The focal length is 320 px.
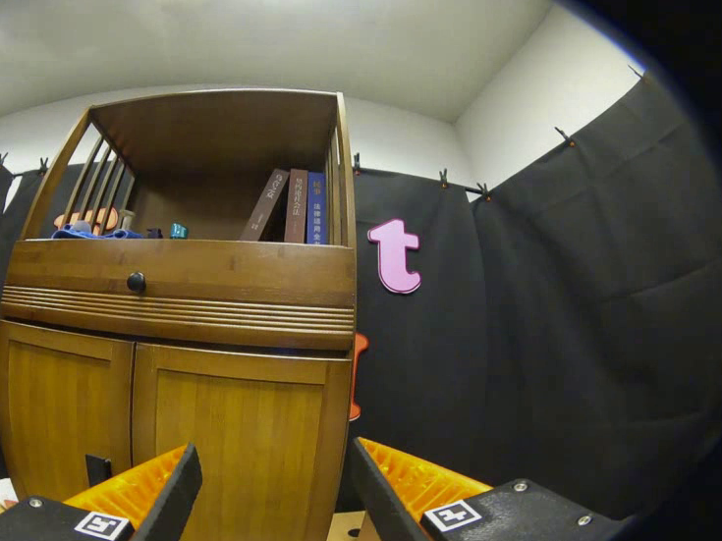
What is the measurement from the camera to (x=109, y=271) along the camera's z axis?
30.8 centimetres

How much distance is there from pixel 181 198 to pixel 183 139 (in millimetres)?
190

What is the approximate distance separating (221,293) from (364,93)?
7.594 ft

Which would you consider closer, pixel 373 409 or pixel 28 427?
pixel 28 427

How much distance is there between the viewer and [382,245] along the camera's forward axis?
90.0 cm

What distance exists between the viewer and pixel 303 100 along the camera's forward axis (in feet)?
1.918

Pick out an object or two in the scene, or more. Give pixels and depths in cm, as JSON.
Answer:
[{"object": "wooden shoe cabinet", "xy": [177, 298], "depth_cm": 32.0}, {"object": "small dark handle", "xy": [96, 468], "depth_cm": 19.9}]

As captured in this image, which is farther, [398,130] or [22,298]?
[398,130]

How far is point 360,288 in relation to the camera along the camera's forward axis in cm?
82.6

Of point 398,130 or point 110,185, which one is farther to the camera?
point 398,130

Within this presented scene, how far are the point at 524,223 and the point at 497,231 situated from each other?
0.122 metres

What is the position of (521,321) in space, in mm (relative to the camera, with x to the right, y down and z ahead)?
(494, 154, 858)

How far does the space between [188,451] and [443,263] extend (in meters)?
0.924

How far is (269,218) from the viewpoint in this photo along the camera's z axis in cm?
57.8

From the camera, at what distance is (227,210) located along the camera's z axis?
2.456 feet

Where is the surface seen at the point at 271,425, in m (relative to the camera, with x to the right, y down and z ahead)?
(-0.092, 0.200, 0.308)

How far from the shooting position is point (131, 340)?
0.956ft

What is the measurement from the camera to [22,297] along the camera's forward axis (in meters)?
0.252
